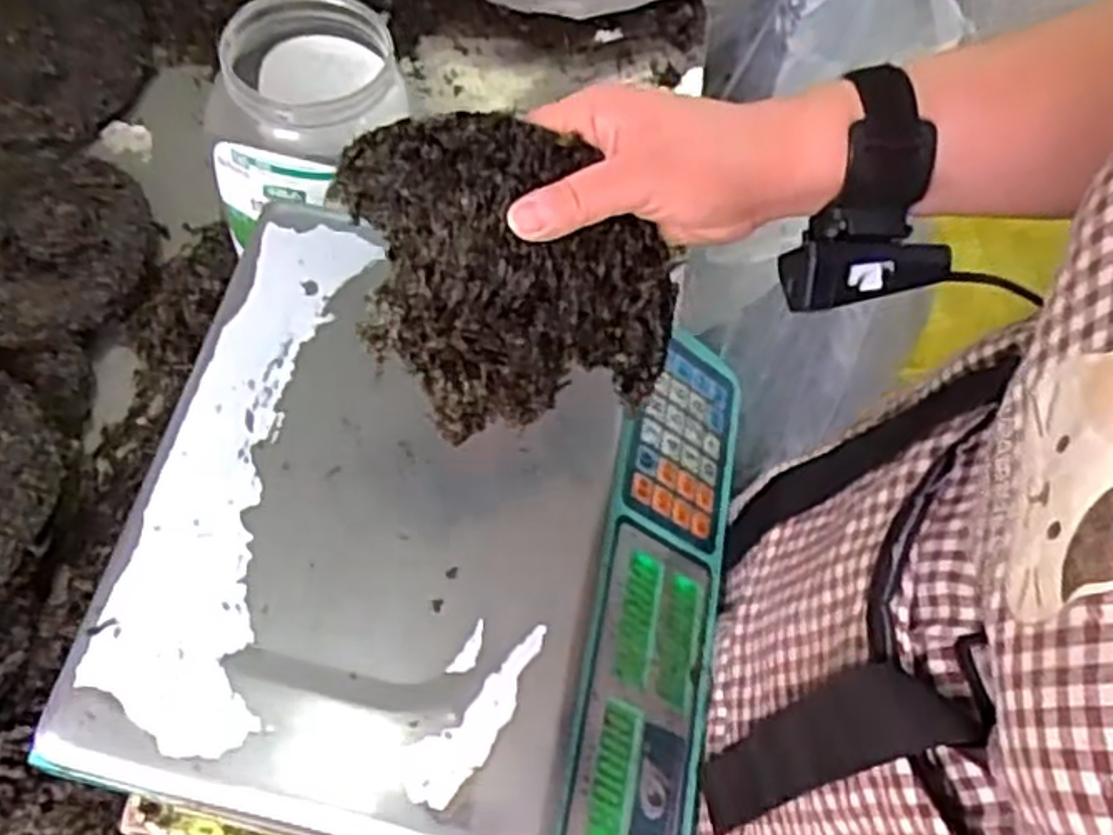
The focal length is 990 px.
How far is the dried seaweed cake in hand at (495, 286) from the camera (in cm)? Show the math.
Opposite edges: (371, 303), (676, 303)
True span ≈ 13.5 cm
Span in the image = 676 - 371 = 305 px
Depth = focal length · true span / span in the image = 990 · 13.5 / 305 = 43.8 cm
